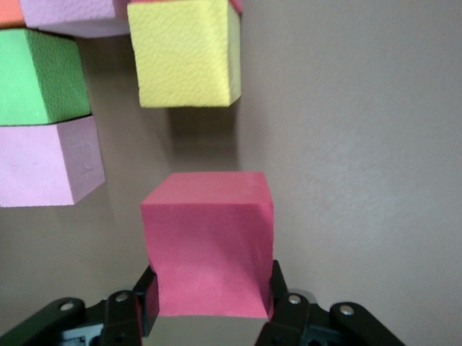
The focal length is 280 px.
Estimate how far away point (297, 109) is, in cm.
22.7
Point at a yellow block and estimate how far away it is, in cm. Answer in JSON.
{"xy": [185, 40], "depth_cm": 16.4}
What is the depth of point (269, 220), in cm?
12.4
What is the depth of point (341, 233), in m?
0.258
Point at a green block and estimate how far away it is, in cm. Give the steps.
Position in the image: (42, 82)
Endpoints: (45, 34), (45, 123)
Apparent span = 123 - 34 = 89 px
Real span ~ 6.2 cm
Depth = focal length * real span / apparent span = 280 * 6.2 / 89 = 19.5 cm
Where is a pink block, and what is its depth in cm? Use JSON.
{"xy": [209, 220], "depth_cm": 12.5}
